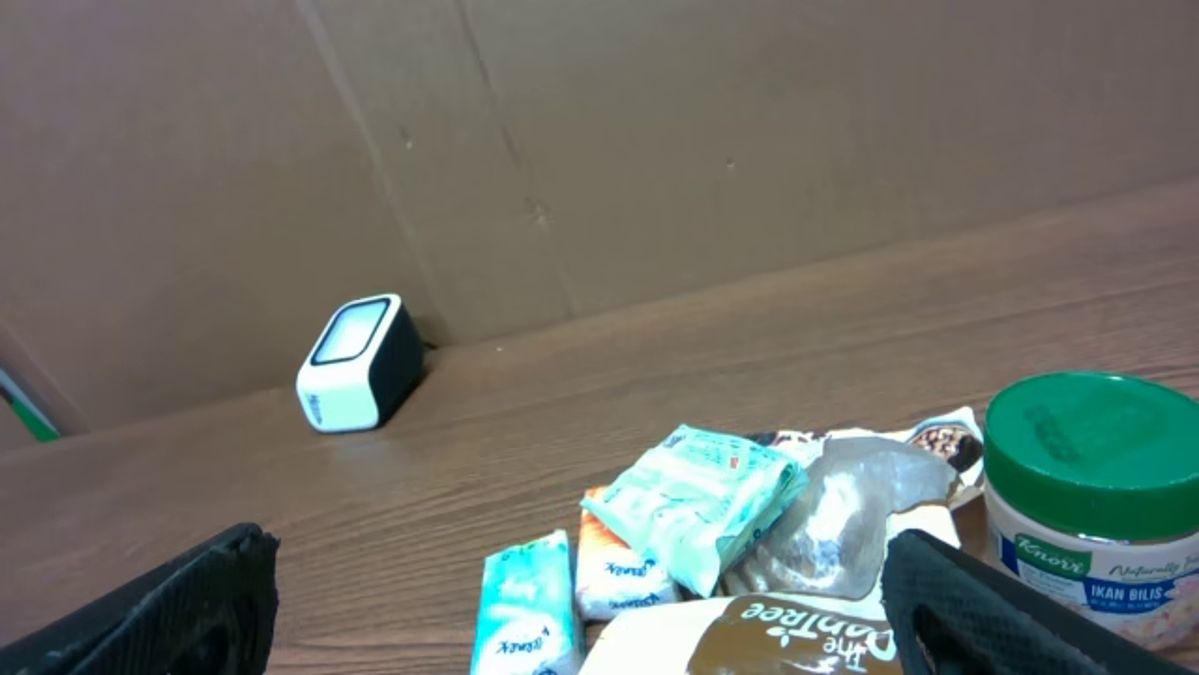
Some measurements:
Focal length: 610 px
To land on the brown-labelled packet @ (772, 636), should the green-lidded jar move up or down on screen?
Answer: down
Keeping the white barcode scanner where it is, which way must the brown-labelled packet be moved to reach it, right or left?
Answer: left
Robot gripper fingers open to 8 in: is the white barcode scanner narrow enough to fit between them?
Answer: yep
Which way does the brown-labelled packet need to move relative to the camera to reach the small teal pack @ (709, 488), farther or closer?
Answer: farther
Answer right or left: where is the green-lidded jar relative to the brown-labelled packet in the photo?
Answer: right
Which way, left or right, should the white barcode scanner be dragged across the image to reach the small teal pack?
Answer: right
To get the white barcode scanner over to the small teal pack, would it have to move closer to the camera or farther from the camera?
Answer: closer
